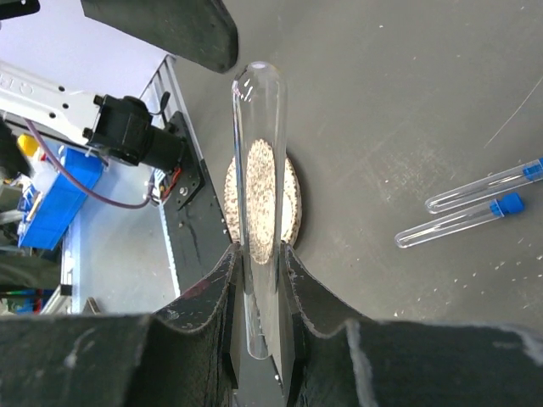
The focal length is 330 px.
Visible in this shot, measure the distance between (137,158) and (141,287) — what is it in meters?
0.211

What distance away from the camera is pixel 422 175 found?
270 mm

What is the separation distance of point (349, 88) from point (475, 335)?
0.348 meters

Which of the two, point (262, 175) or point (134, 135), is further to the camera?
point (134, 135)

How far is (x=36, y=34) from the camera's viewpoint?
2.046ft

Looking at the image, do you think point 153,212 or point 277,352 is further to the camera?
point 153,212

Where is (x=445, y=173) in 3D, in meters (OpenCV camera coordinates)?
(0.136, -0.026, 0.258)

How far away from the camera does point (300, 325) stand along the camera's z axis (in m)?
0.066

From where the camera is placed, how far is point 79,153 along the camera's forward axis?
32.02 inches

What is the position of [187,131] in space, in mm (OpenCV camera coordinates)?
(-143, -129, 569)

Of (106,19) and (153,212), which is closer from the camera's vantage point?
(106,19)

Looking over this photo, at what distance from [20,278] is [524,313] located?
3450mm

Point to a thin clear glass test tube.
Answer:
[259,127]

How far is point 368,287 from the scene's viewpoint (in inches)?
10.98

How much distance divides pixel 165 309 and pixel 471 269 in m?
0.225

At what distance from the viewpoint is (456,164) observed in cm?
25.4

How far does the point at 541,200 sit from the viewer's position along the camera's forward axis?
0.694 ft

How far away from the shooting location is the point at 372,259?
283 mm
